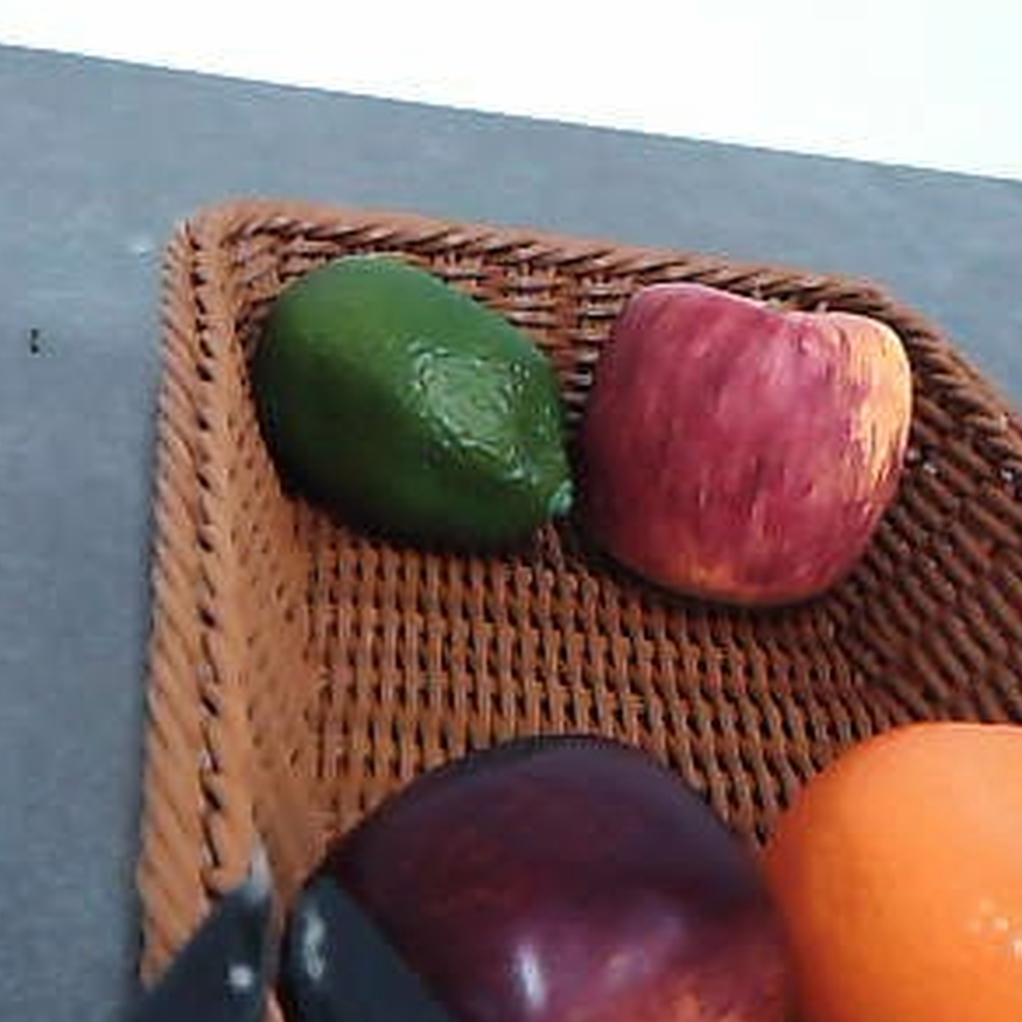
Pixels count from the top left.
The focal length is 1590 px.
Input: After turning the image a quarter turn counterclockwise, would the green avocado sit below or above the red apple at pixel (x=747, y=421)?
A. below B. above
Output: A.
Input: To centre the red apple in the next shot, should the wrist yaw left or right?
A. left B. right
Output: B.
